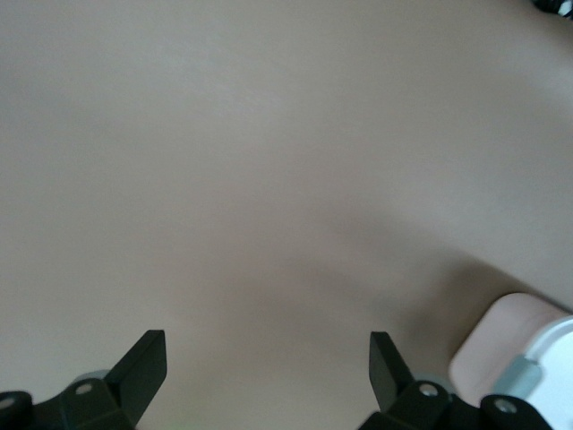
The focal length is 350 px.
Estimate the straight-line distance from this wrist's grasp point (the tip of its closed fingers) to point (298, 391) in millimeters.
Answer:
510

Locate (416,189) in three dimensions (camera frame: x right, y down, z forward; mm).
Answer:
(197, -45, 536)

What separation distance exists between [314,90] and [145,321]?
0.470 m

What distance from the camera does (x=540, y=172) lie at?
52.6cm

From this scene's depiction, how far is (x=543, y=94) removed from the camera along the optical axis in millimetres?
503

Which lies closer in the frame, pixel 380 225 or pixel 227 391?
pixel 380 225

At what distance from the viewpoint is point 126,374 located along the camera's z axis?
116 millimetres

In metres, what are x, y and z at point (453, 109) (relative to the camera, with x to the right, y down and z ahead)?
(0.243, -0.162, 0.511)

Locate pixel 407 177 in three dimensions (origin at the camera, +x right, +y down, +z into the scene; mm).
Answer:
(182, -63, 533)

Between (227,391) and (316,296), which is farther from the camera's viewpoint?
(227,391)

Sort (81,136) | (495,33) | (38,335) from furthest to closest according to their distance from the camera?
(38,335), (81,136), (495,33)

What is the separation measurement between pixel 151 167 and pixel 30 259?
266 millimetres

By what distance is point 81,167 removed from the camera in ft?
1.779

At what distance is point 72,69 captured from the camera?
51.3 cm

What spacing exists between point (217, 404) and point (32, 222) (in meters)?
0.441

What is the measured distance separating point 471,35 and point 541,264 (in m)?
0.373

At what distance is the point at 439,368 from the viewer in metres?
0.598

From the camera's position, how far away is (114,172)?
21.36 inches

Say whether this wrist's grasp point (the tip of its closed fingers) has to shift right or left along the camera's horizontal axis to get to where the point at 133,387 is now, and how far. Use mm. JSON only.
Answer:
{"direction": "left", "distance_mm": 45}

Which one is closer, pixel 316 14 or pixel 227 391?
pixel 316 14

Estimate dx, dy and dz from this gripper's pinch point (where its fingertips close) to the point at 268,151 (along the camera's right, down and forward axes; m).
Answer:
(-0.022, -0.164, 0.366)

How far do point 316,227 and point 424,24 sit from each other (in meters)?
0.332

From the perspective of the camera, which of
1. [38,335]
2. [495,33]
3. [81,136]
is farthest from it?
[38,335]

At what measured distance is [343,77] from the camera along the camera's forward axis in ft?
1.662

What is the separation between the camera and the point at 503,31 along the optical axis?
489 mm

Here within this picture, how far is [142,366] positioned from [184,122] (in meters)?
0.456

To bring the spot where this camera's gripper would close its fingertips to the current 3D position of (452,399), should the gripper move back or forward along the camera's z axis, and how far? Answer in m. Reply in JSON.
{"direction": "back", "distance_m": 0.062}
